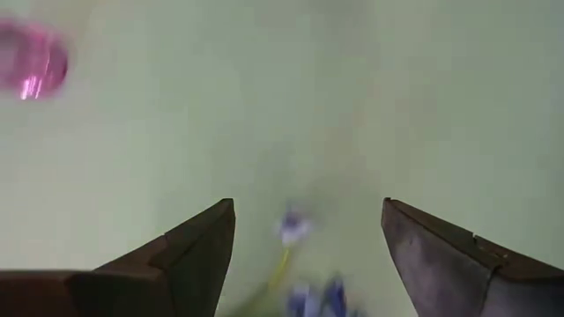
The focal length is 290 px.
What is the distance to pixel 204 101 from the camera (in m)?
0.274

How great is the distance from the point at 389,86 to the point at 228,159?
0.541 ft

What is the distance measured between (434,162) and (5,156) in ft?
1.380

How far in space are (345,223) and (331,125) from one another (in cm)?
9.2

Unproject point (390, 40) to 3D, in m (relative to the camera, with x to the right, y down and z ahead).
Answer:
(0.099, -0.113, 0.264)

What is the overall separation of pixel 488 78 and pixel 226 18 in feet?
0.822

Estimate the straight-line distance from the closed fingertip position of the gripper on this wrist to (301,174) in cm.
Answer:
15.9

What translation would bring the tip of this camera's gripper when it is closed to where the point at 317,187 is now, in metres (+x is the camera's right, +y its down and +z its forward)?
(0.021, 0.006, 0.157)

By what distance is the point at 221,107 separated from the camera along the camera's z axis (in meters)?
0.273

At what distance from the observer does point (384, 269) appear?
10.33 inches

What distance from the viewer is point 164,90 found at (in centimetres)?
27.7

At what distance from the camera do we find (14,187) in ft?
0.934

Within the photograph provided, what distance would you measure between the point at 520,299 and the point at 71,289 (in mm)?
72

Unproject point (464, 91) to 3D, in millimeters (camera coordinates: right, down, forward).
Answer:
(165, -64, 259)

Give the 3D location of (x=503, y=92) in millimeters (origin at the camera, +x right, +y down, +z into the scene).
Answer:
(199, -62, 257)

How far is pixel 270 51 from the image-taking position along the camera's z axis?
10.67 inches

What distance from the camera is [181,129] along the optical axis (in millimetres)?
276

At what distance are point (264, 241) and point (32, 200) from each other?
0.238 metres

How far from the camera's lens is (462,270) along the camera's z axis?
0.065 m

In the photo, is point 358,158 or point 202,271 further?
point 358,158

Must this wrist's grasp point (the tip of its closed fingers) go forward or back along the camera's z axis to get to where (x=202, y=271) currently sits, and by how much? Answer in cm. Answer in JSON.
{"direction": "back", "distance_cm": 3.5}

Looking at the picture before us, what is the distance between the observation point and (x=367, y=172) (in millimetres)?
264

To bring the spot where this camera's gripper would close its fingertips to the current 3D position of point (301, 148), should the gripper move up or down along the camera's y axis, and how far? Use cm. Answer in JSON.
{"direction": "up", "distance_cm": 3.1}

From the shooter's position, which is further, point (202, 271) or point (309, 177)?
point (309, 177)
